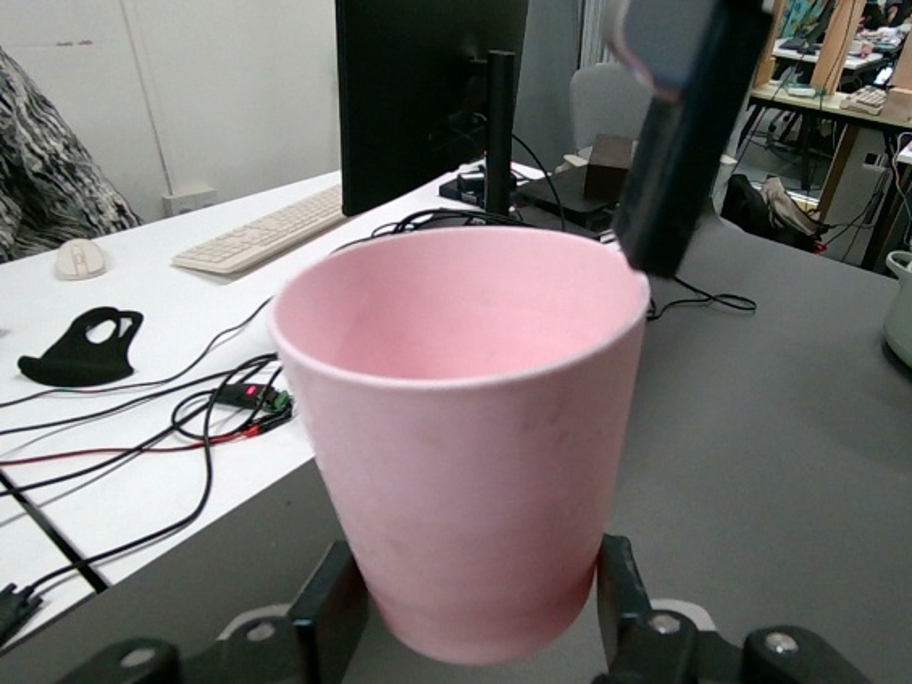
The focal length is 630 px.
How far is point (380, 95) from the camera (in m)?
0.788
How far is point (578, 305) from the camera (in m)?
0.147
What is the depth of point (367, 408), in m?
0.093
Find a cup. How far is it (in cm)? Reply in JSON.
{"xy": [470, 420], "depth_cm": 9.1}
